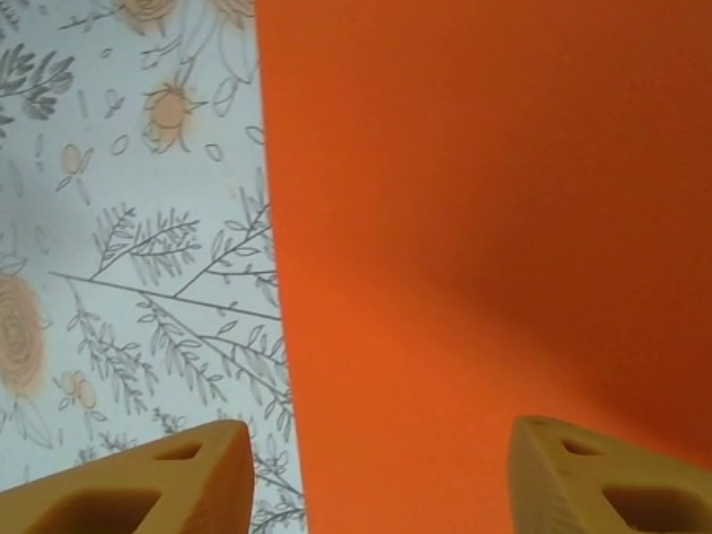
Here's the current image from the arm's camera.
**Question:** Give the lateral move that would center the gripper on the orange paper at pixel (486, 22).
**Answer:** right 0.8 in

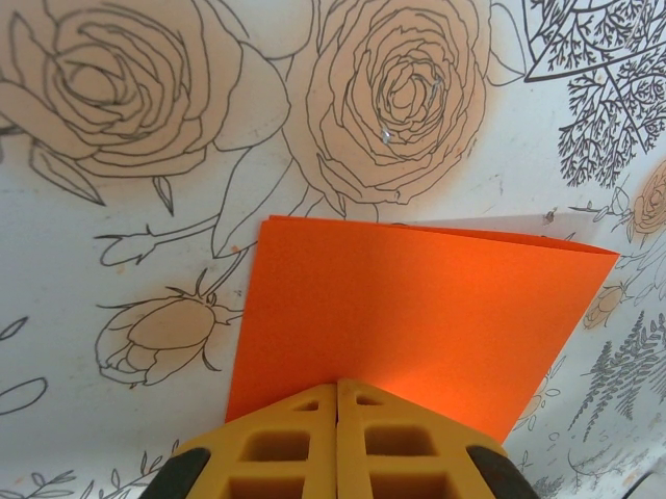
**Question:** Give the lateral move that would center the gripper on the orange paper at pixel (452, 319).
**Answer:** right 1.1 in

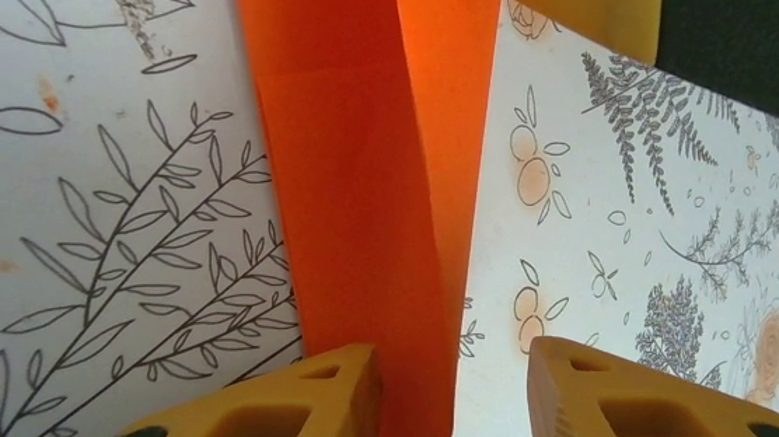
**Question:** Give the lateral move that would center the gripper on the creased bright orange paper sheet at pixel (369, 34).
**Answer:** left 0.5 in

